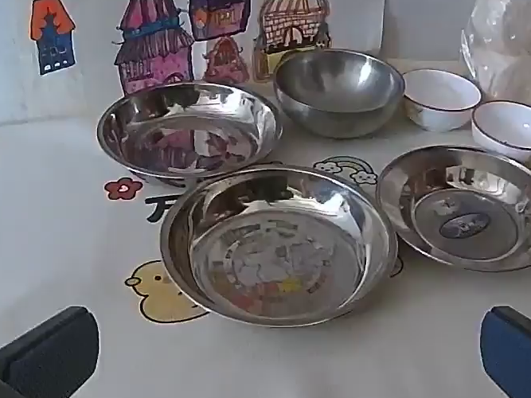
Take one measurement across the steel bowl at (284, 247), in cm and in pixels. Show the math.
True size ≈ 17.0 cm
Edge pixels: (160, 246), (396, 246)
Apparent size = 396 − 160 = 236 px
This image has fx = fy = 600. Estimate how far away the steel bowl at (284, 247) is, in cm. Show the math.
Distance = focal length × true size / apparent size = 600 × 17.0 / 236 = 43.2 cm
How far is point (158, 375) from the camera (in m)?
0.36
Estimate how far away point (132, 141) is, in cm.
55.6
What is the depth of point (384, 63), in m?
0.61
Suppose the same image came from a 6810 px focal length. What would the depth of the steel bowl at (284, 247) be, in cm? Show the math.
Distance = focal length × true size / apparent size = 6810 × 17.0 / 236 = 490.6 cm
